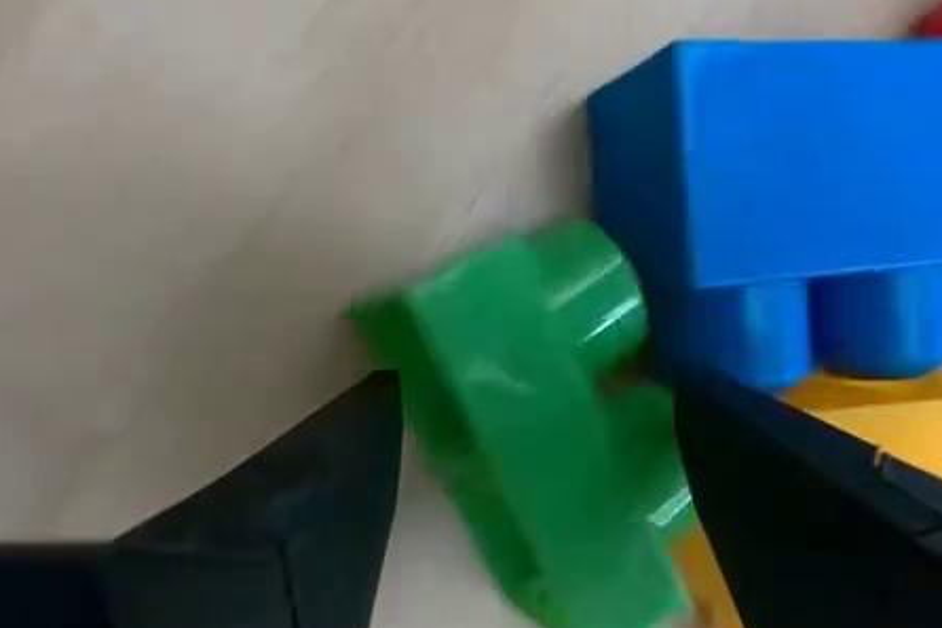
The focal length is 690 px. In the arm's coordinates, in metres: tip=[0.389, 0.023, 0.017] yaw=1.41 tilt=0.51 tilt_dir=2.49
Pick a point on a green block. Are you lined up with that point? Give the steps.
Green block: at (503, 335)
Where the gripper would land: (532, 410)
Offset right in the image ≈ -0.008 m
Offset up in the image ≈ 0.011 m
Image right, in the arm's axes = (cos(yaw), sin(yaw)) = (cos(1.41), sin(1.41)) = (0.160, 0.987)
Image up, in the arm's axes = (-sin(yaw), cos(yaw)) = (-0.987, 0.160)
Move = offset right × image right + offset up × image up = -0.008 × (0.160, 0.987) + 0.011 × (-0.987, 0.160) = (-0.012, -0.006) m
New position = tip + move = (0.389, 0.023) + (-0.012, -0.006) = (0.377, 0.017) m
Distance to move = √((-0.012)² + (-0.006)²) = 0.013 m
Lined up (within 0.02 m)? 0.013 < 0.02, so yes
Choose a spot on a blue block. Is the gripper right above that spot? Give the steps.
Blue block: at (799, 157)
Where the gripper would land: (532, 410)
Offset right in the image ≈ 0.040 m
Offset up in the image ≈ 0.040 m
Image right, in the arm's axes = (cos(yaw), sin(yaw)) = (cos(1.41), sin(1.41)) = (0.160, 0.987)
Image up, in the arm's axes = (-sin(yaw), cos(yaw)) = (-0.987, 0.160)
Move = offset right × image right + offset up × image up = 0.040 × (0.160, 0.987) + 0.040 × (-0.987, 0.160) = (-0.033, 0.046) m
New position = tip + move = (0.389, 0.023) + (-0.033, 0.046) = (0.356, 0.069) m
Distance to move = √((-0.033)² + 0.046²) = 0.057 m
Lined up (within 0.02 m)? 0.057 ≥ 0.02, so no
